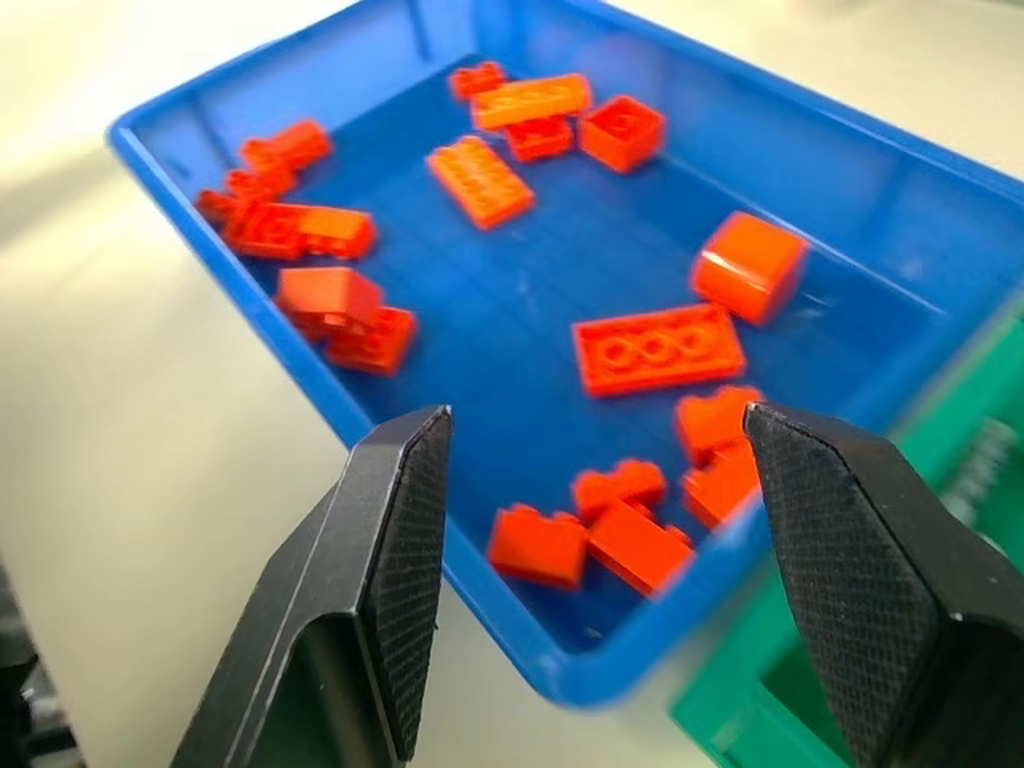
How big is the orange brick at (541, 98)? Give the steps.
Real span ≈ 6.2 cm
Opposite edges: (472, 112), (589, 89)
Apparent span = sqrt((589 - 472)^2 + (112 - 89)^2) = 119 px
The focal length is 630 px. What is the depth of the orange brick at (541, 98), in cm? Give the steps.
Depth = focal length * real span / apparent span = 630 * 6.2 / 119 = 32.8 cm
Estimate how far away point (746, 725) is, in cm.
14.3
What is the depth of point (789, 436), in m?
0.087
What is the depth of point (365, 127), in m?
0.371
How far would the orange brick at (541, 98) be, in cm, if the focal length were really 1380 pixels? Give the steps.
Depth = focal length * real span / apparent span = 1380 * 6.2 / 119 = 71.9 cm
